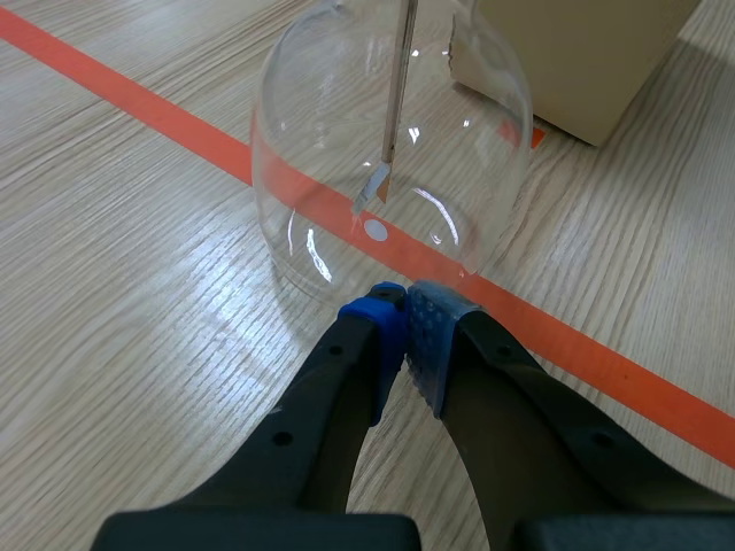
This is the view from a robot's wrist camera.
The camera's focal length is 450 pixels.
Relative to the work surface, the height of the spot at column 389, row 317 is 60 mm.
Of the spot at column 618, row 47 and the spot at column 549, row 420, the spot at column 549, row 420 is higher.
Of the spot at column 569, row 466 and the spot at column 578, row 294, the spot at column 578, row 294 is lower.
